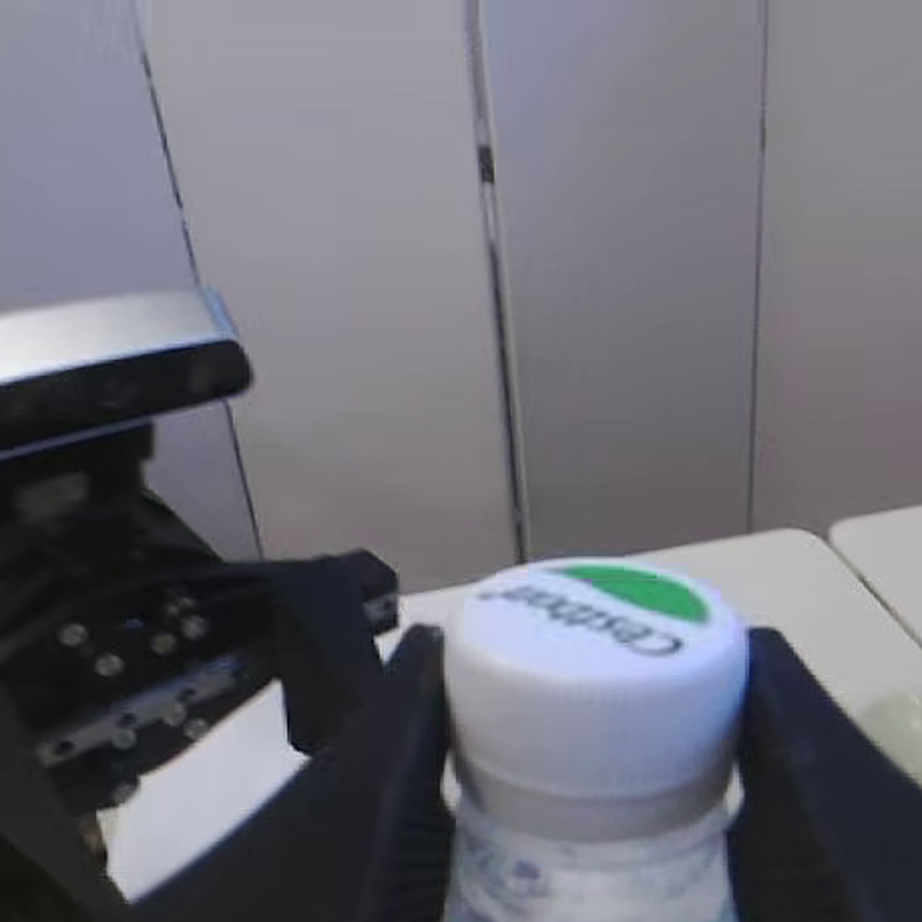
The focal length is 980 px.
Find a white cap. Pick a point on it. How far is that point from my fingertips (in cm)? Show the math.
Where the fingertips would meet: at (588, 650), depth ~ 12.1 cm
White cap: at (595, 671), depth ~ 9.6 cm
Ahead = object depth - fingertip depth = 9.6 - 12.1 = -2.5 cm
Right of the fingertips ~ 0.1 cm
Down from the fingertips ~ -0.3 cm
Straight-line distance = sqrt(ahead**2 + right**2 + down**2) = sqrt((-2.5)**2 + 0.1**2 + (-0.3)**2) = 2.5 cm
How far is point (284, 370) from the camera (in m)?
1.410
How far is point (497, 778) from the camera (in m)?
0.099
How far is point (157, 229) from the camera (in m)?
1.303
